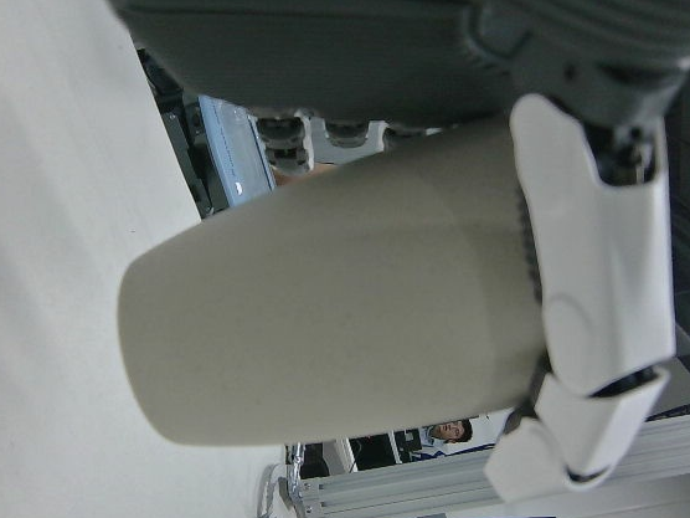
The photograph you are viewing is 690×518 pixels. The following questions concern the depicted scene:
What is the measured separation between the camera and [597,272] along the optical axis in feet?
0.252

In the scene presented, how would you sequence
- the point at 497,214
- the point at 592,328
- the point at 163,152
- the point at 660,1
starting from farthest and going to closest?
the point at 163,152, the point at 497,214, the point at 592,328, the point at 660,1

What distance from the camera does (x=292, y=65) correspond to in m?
0.085

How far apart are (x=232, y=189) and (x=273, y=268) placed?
544 mm

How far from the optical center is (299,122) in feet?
0.515

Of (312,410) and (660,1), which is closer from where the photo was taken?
(660,1)

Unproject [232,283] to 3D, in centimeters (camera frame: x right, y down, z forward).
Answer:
(-2.3, 0.5, 11.5)

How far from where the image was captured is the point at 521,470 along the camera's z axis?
109 mm

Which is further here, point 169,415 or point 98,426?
point 98,426

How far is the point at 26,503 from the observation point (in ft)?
0.842

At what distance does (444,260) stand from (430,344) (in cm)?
1.5

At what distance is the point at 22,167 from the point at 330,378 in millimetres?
274

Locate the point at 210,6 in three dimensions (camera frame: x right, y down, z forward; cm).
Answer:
(-1.7, -3.3, 7.4)

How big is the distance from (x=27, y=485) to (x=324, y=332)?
8.89 inches

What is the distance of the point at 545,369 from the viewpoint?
9.7cm

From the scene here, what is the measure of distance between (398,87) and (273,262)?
0.139ft

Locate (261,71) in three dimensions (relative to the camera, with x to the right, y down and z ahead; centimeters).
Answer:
(-1.3, -2.8, 8.7)

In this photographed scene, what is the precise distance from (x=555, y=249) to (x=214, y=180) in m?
0.588

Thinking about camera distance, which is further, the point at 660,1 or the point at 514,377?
the point at 514,377

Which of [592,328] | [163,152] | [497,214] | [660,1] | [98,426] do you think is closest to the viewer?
[660,1]

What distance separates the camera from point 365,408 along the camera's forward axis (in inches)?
4.37

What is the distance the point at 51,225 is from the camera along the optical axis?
12.75 inches

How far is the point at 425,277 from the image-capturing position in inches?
4.07
